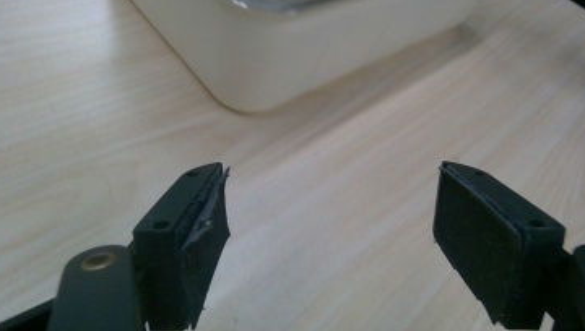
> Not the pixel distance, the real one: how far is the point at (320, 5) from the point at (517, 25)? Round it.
13 inches
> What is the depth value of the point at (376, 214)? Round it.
8 inches
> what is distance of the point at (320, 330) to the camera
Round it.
6 inches
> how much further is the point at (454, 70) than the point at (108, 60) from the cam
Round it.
3 inches
